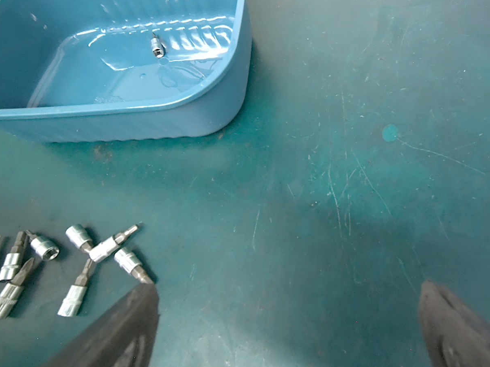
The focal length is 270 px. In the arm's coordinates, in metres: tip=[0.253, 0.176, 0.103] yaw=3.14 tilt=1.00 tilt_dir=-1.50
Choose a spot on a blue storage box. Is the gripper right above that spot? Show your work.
Blue storage box: pixel (54, 70)
Going straight down, the gripper lands at: (306, 312)
Gap right in the image ≈ -0.268 m
Gap up in the image ≈ 0.216 m
Image right, in the arm's axes = (cos(yaw), sin(yaw)) = (cos(3.14), sin(3.14)) = (-1.000, 0.002)
Image up, in the arm's axes = (-sin(yaw), cos(yaw)) = (-0.002, -1.000)
Move = gap right · image right + gap up · image up = -0.268 · (-1.000, 0.002) + 0.216 · (-0.002, -1.000) = (0.268, -0.217) m
Goal = tip + move = (0.253, 0.176) + (0.268, -0.217) = (0.521, -0.041) m
Distance to move = √(0.268² + (-0.217)²) = 0.345 m
Lined up (within 0.02 m)? 0.345 ≥ 0.02, so no
